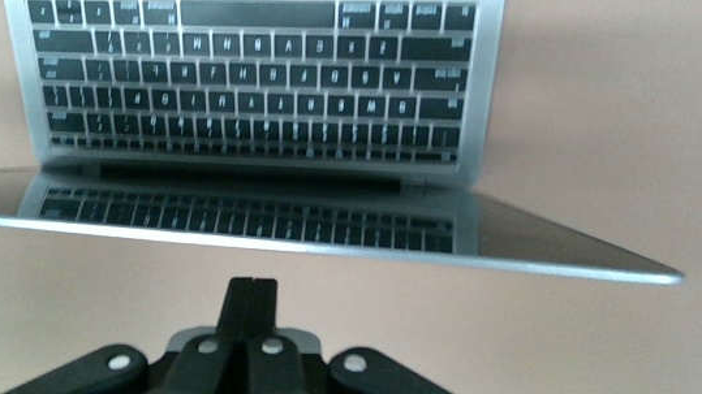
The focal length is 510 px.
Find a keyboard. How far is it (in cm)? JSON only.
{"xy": [294, 78], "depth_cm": 31.1}
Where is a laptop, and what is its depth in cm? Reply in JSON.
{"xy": [254, 9], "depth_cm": 29.8}
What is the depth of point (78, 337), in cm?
41.1
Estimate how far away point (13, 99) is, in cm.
34.0
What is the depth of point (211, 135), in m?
0.330
